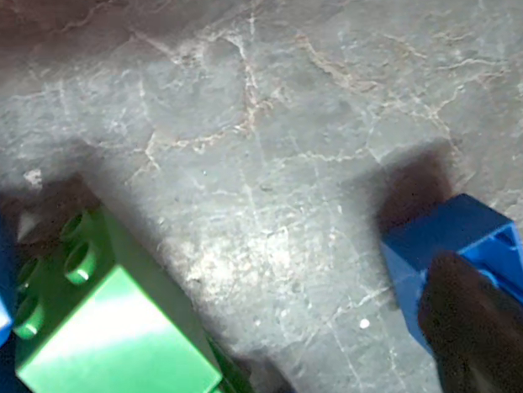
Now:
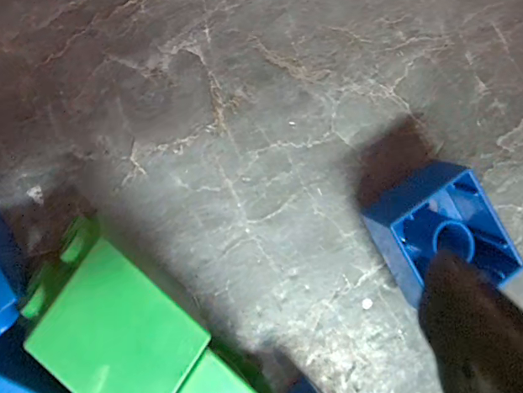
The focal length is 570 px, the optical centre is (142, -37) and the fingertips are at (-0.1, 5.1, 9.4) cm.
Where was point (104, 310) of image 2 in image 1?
[112, 342]
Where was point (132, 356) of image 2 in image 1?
[135, 391]
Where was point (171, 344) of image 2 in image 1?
[179, 381]
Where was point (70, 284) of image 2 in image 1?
[78, 312]
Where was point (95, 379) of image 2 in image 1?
out of view
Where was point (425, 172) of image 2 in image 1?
[453, 204]
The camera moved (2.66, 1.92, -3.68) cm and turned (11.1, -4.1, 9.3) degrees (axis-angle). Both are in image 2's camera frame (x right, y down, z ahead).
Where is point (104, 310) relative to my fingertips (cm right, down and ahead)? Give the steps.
In image 1: (112, 342)
Lens distortion: small
Without the rotation = (112, 342) rotated by (-11.1, 4.1, -9.3) degrees = (234, 525)
Shift in y = 525 − 310 = 215 px
Pixels from centre = 525 − (-37) = 562 px
Depth = (focal length × move down − pixels from centre × move ahead) / shift = (570 × 1.92 − 562 × (-3.68)) / 215 = (1094.4 − (-2068.16)) / 215 = 3162.56 / 215 = 14.7 cm
Right of the camera ≈ -1.0 cm
Down from the camera ≈ 8.4 cm
Offset = (right, down, depth) − fingertips = (-1.0, 8.4, 14.7) − (-0.1, 5.1, 9.4) = (-0.9, 3.3, 5.3) cm
Is that point where the fingertips would close? no
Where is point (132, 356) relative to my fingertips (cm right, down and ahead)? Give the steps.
In image 1: (135, 391)
Lens distortion: small
Without the rotation = (135, 391) rotated by (-11.1, 4.1, -9.3) degrees = (272, 590)
Shift in y = 590 − 356 = 234 px
Pixels from centre = 590 − (-37) = 627 px
Depth = (focal length × move down − pixels from centre × move ahead) / shift = (570 × 1.92 − 627 × (-3.68)) / 234 = (1094.4 − (-2307.36)) / 234 = 3401.76 / 234 = 14.5 cm
Right of the camera ≈ -0.3 cm
Down from the camera ≈ 9.4 cm
Offset = (right, down, depth) − fingertips = (-0.3, 9.4, 14.5) − (-0.1, 5.1, 9.4) = (-0.2, 4.3, 5.1) cm
Is that point where the fingertips would close? no
